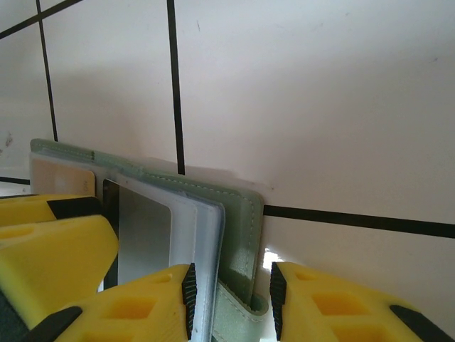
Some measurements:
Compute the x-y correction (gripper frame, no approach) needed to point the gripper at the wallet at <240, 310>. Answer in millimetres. right by 3mm, down by 23mm
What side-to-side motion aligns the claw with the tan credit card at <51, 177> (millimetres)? left by 103mm
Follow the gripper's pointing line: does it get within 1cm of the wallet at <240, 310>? no
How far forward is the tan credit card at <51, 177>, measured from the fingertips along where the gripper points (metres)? 0.073m
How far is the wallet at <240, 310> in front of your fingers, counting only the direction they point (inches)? 0.2in
